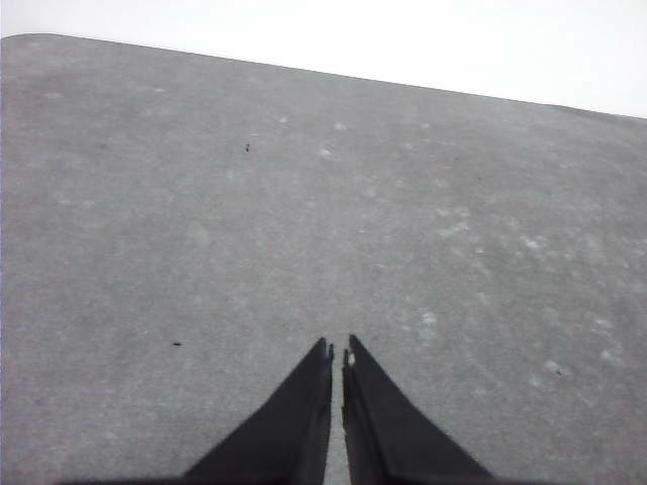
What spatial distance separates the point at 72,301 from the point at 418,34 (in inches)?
23.02

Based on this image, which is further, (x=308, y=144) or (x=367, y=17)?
(x=367, y=17)

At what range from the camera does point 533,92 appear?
71.5 centimetres

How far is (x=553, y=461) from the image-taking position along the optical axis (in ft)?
0.75

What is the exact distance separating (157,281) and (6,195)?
14.8cm

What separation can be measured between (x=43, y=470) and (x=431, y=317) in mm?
217

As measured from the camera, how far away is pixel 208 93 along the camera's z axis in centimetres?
55.4

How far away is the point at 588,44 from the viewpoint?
2.210 feet

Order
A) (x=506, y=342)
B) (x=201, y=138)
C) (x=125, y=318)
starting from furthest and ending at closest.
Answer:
(x=201, y=138) > (x=506, y=342) > (x=125, y=318)

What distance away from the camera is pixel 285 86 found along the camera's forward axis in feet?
2.03

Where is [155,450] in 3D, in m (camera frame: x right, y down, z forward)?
(-0.080, 0.092, 0.204)

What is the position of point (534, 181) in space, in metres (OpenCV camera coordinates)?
(0.211, -0.064, 0.492)

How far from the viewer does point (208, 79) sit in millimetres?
595

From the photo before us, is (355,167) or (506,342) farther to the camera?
(355,167)

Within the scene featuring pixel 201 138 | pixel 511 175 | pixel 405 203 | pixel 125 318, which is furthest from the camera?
pixel 511 175

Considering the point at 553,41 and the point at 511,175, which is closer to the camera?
the point at 511,175

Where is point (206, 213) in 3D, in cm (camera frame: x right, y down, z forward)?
(-10.0, -2.2, 35.4)

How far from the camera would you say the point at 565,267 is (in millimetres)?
369

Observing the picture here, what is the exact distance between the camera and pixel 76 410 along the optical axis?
213 mm

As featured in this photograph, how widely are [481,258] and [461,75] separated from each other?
1.428ft

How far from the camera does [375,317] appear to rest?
0.29 m

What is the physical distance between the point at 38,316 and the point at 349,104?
44.8cm

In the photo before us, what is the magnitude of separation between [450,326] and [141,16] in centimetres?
61.6
